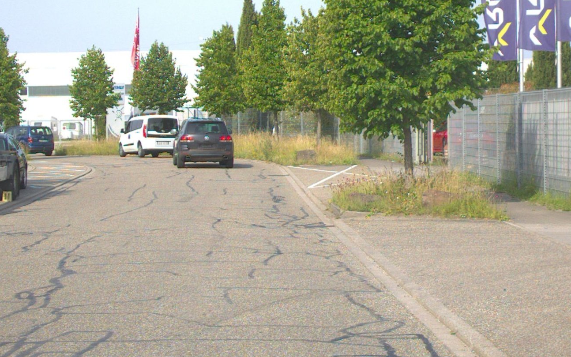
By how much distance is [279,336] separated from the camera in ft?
38.3

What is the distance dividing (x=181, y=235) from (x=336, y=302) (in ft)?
27.8

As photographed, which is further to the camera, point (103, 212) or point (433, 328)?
point (103, 212)

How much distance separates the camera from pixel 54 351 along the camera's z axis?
10739 millimetres

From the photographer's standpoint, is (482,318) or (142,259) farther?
(142,259)

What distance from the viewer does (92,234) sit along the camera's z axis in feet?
74.2

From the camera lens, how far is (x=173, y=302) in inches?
545

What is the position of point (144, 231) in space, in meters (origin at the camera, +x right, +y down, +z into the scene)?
(-2.17, 0.81, 23.37)

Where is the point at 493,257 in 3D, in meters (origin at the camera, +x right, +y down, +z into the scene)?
(2.44, 0.92, 17.76)

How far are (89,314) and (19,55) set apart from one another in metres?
55.1

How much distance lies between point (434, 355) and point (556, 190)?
18610 millimetres

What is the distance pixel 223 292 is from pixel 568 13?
18191 millimetres

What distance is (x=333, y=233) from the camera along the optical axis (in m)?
22.9

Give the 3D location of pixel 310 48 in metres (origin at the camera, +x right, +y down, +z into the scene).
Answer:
(0.87, -4.55, 53.18)

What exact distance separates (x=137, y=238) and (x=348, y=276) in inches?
226

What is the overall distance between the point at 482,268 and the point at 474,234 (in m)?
4.72

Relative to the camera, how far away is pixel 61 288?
1515 cm

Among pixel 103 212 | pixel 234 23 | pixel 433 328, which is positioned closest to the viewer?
pixel 433 328

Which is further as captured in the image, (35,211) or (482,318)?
(35,211)

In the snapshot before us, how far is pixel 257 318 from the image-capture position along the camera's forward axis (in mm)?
12827

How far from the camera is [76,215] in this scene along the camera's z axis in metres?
27.5

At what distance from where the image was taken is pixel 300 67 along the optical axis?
5339cm

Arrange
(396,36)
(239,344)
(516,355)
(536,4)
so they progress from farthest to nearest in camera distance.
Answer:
(536,4)
(396,36)
(239,344)
(516,355)
